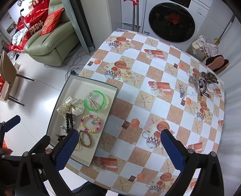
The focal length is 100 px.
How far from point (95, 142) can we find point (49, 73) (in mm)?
1342

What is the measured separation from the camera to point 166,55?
1.342 ft

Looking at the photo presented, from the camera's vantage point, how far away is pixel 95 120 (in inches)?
12.82

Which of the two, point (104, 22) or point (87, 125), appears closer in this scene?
point (87, 125)

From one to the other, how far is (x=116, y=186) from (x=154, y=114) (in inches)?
12.13

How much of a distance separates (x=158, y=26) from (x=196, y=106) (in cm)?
89.3

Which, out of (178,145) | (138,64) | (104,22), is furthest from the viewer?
(104,22)

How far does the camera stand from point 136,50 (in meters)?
0.42

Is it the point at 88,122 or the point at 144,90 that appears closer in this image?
the point at 88,122

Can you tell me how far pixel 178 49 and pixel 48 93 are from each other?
140.4 cm

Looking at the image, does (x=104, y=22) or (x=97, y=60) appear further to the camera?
(x=104, y=22)

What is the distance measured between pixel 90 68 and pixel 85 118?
21.5cm

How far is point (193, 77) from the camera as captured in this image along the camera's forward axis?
1.141 feet

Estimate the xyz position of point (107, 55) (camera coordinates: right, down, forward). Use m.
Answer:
(-0.057, -0.200, 0.420)

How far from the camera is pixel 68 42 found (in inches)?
32.98

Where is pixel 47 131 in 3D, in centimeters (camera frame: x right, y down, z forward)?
(-28.7, 12.8, 28.5)

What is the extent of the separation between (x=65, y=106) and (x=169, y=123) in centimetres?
38.4

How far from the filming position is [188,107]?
33.2 cm

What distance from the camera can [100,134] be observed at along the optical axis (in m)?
0.29

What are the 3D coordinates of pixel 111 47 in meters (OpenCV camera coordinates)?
(-0.046, -0.249, 0.434)

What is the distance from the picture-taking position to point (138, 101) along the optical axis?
13.64 inches

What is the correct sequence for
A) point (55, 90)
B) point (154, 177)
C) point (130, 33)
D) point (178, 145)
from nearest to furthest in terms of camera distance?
point (178, 145) < point (154, 177) < point (130, 33) < point (55, 90)

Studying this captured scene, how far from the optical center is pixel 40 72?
3.704 ft
